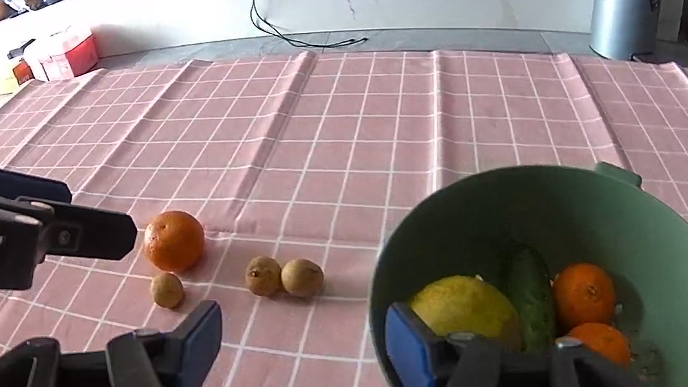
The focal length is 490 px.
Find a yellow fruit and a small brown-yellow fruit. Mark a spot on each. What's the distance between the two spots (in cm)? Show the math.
Yellow fruit: at (450, 305), depth ≈ 20.2 cm
Small brown-yellow fruit: at (300, 276), depth ≈ 30.9 cm
Gap across the image ≈ 6.7 cm
Depth gap = 30.9 - 20.2 = 10.7 cm
Total distance = sqrt(gap across the image^2 + depth gap^2) = sqrt(6.7^2 + 10.7^2) = 12.6 cm
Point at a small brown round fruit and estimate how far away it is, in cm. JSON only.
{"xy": [167, 291], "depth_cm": 32.1}
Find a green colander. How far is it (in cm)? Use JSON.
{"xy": [680, 316], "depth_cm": 20.5}
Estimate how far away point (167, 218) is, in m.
0.35
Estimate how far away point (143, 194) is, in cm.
44.2
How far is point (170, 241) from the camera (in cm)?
33.7
